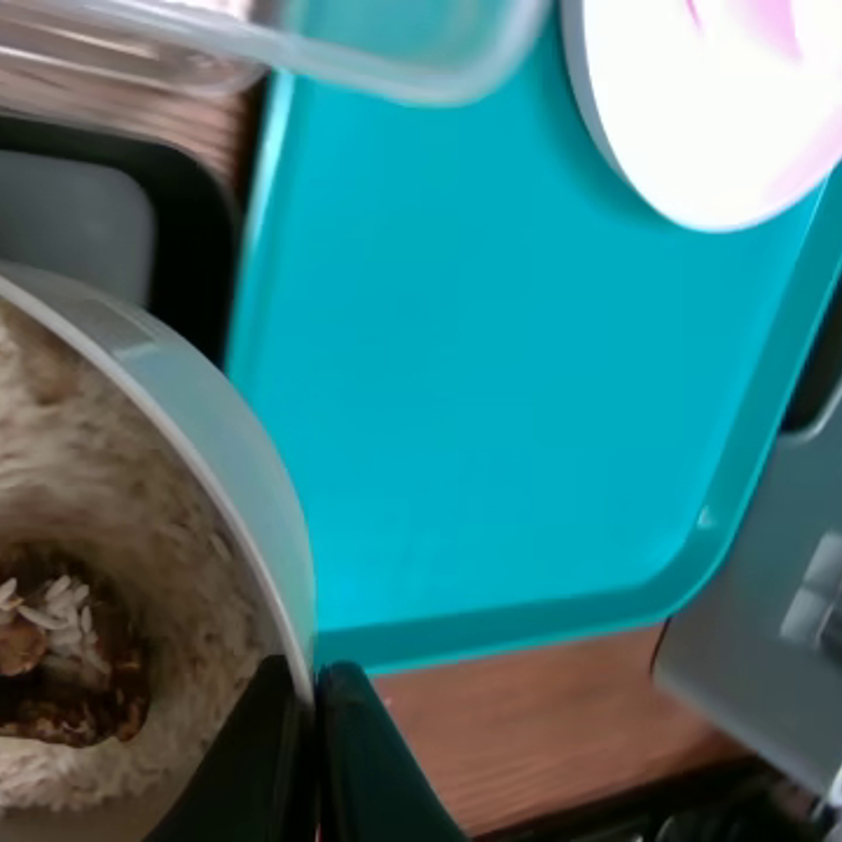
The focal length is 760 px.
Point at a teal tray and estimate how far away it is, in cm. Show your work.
Position in the image: (513, 359)
Edges: (477, 654), (584, 127)
Size in the image = √((584 - 477)² + (654 - 127)²) = 538 px
Real size ≈ 21.7 cm
Depth = focal length × real size / size in the image = 760 × 21.7 / 538 = 30.7 cm
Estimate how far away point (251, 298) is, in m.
0.22
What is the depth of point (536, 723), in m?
0.40
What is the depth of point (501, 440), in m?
0.31
